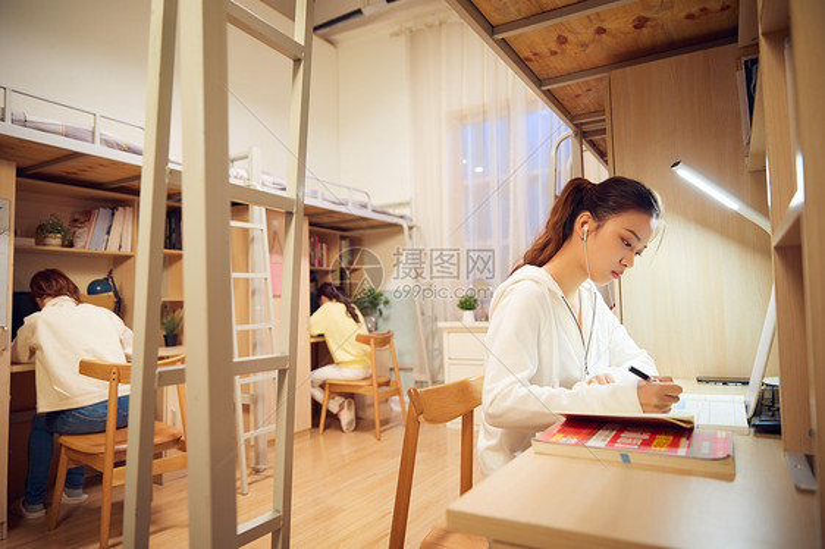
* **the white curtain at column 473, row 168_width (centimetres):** 97
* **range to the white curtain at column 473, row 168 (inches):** 169
